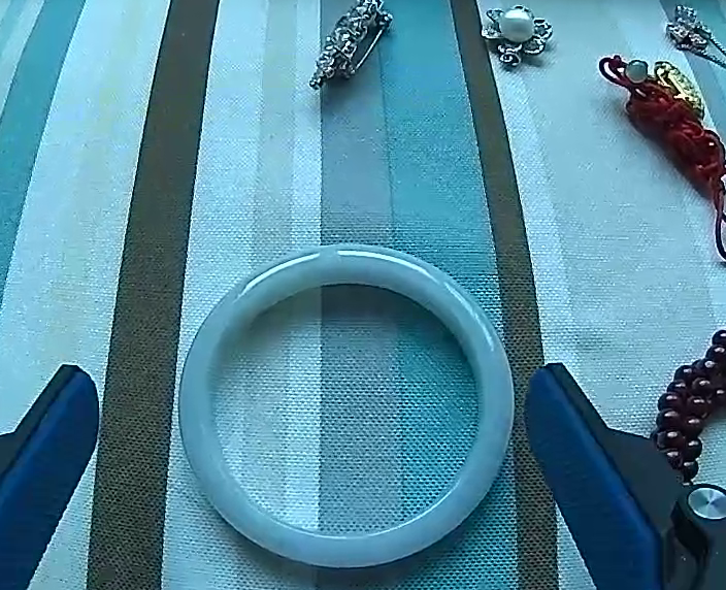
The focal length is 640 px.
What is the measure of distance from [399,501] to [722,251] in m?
0.103

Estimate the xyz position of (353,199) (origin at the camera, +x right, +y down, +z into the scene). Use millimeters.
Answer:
(-2, -24, 159)

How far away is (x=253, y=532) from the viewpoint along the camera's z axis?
0.120 meters

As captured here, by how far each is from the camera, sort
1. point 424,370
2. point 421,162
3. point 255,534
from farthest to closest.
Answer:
point 421,162 → point 424,370 → point 255,534

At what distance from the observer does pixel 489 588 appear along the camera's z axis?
12.3 cm

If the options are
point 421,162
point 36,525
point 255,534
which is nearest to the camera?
point 36,525

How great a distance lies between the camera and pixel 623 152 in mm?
163

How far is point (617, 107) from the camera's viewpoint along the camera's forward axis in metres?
0.169

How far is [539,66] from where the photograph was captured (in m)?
0.175

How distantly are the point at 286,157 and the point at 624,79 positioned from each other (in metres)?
0.100

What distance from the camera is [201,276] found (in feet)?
0.496

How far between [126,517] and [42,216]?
0.280ft

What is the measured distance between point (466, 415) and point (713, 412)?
6.1 centimetres

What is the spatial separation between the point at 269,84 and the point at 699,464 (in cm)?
15.3

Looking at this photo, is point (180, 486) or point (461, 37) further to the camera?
point (461, 37)

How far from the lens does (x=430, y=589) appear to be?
0.407ft

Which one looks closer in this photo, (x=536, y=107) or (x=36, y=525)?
(x=36, y=525)

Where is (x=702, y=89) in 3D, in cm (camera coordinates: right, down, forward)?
(10.9, -6.1, 17.2)

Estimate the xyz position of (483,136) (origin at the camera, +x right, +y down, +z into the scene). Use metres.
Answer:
(0.033, -0.042, 0.166)

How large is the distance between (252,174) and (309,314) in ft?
0.138

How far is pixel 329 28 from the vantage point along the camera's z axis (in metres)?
0.182

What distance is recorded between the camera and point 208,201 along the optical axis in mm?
159

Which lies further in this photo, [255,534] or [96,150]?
[96,150]
